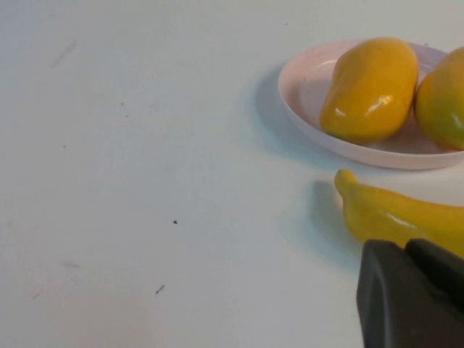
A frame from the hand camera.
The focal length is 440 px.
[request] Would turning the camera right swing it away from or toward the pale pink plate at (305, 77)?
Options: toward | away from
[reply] toward
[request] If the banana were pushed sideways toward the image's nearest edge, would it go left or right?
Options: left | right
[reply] right
